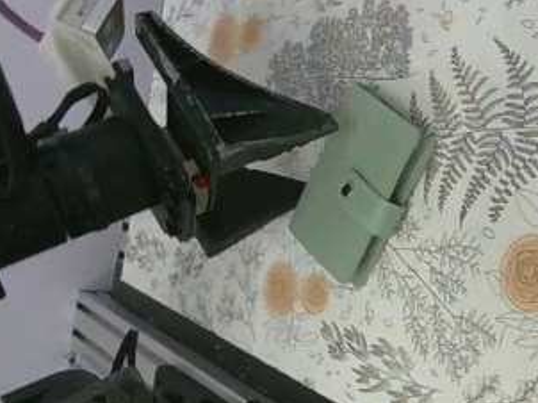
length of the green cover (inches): 4.2
